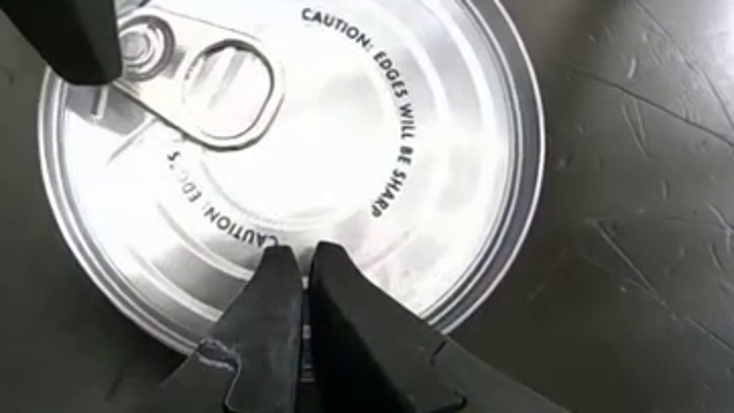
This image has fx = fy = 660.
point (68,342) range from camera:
0.113 metres
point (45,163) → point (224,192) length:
0.030 metres
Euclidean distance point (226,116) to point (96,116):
0.022 metres
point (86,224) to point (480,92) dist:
0.069 metres
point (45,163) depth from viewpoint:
0.103 metres
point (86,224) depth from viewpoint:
0.102 metres
